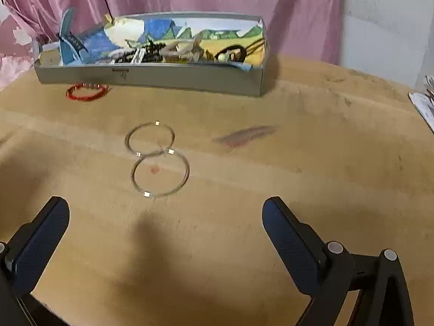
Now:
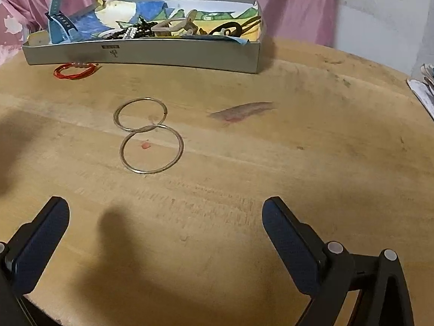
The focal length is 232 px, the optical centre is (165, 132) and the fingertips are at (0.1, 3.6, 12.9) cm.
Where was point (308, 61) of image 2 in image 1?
[310, 81]
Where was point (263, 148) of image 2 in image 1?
[263, 172]
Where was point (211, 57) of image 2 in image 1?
[216, 82]
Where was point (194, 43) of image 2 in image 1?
[200, 70]
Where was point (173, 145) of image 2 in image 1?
[180, 169]
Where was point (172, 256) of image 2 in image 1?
[177, 271]
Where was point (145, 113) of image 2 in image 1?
[154, 138]
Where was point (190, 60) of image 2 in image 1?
[196, 85]
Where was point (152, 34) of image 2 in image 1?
[160, 57]
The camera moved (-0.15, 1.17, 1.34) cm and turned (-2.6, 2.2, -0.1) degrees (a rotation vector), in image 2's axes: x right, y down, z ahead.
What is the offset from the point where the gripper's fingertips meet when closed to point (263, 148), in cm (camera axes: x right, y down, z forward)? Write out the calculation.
Match in image 1: (263, 172)
Lens distortion: too large to triangulate
Depth ≈ 15.6 cm
Right of the camera ≈ 7.0 cm
Down from the camera ≈ 1.1 cm
Offset = (right, down, depth) - fingertips = (7.0, 1.1, 15.6) - (0.1, 3.6, 12.9) = (6.9, -2.5, 2.7) cm
Between the fingers? no
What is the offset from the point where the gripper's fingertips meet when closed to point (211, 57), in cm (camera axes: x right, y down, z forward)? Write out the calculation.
Match in image 1: (216, 82)
Lens distortion: too large to triangulate
Depth ≈ 22.5 cm
Right of the camera ≈ 4.7 cm
Down from the camera ≈ -7.7 cm
Offset = (right, down, depth) - fingertips = (4.7, -7.7, 22.5) - (0.1, 3.6, 12.9) = (4.6, -11.3, 9.6) cm
Between the fingers? no
